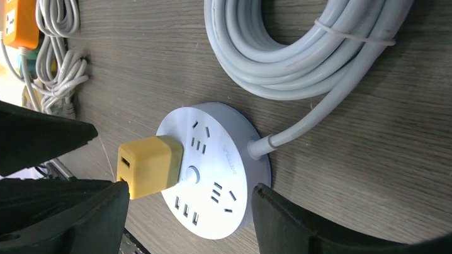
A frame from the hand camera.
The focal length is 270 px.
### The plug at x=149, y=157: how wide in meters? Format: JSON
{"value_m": 0.051}

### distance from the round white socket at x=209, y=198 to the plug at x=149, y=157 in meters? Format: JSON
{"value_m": 0.055}

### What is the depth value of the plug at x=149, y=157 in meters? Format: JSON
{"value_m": 0.197}

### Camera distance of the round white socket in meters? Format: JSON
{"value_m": 0.209}

